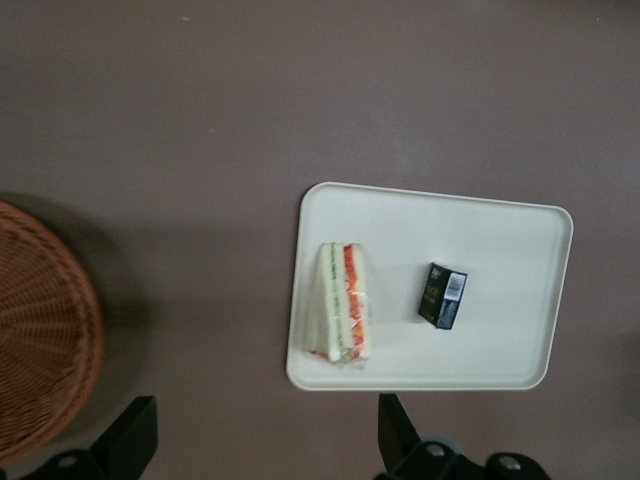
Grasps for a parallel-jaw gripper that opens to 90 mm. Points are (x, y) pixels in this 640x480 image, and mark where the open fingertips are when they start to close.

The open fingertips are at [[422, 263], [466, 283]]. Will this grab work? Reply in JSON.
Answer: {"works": true}

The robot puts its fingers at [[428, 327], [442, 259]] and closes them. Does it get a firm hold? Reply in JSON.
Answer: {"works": true}

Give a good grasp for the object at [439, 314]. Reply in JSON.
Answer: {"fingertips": [[429, 326], [449, 261]]}

